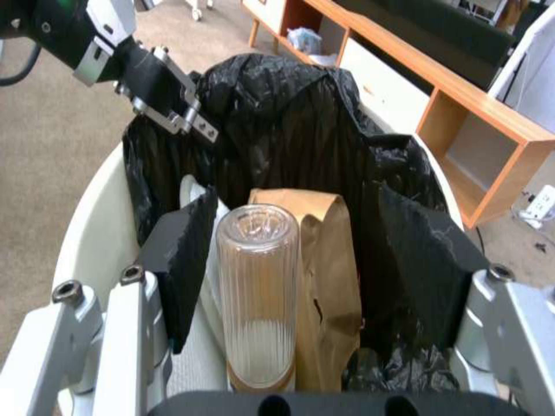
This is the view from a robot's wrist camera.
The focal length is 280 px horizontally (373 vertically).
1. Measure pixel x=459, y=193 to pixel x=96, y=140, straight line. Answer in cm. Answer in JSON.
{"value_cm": 124.8}
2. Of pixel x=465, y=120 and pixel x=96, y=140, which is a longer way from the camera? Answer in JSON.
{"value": "pixel x=465, y=120"}
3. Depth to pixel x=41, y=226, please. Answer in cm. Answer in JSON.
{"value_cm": 63.4}
